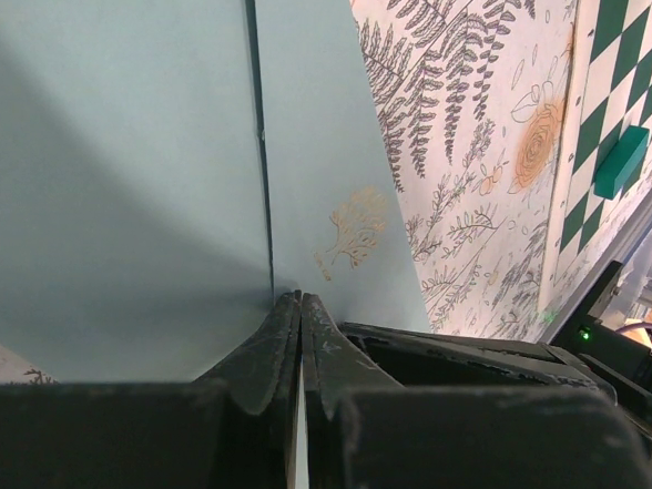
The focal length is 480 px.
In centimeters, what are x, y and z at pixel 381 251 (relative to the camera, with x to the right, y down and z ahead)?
(2.0, 0.2, 17.8)

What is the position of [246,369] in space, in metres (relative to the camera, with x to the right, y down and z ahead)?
(-0.014, 0.022, 0.084)

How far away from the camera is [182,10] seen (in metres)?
0.091

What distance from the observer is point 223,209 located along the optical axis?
0.118 m

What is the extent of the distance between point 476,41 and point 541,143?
10.1cm

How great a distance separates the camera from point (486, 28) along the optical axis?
171 millimetres

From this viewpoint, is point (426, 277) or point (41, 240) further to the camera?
point (426, 277)

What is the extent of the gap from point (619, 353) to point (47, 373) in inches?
19.15

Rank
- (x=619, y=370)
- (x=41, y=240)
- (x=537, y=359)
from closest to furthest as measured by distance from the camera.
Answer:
1. (x=41, y=240)
2. (x=537, y=359)
3. (x=619, y=370)

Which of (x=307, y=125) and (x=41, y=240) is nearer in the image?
(x=41, y=240)

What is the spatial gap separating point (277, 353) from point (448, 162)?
0.412ft

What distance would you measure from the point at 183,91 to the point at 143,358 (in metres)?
0.067

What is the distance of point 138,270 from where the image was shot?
108 mm

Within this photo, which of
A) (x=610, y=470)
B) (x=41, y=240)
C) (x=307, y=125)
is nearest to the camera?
(x=610, y=470)

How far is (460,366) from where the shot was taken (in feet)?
0.520

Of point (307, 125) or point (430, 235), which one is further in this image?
point (430, 235)

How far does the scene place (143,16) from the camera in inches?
3.42

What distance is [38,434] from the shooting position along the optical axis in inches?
1.22

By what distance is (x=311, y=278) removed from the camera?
15.4cm

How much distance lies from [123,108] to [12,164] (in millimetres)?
22

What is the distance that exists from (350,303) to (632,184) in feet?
1.230

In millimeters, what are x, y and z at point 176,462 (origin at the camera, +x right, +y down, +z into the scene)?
(-10, 14, 30)

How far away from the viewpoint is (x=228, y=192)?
0.117m
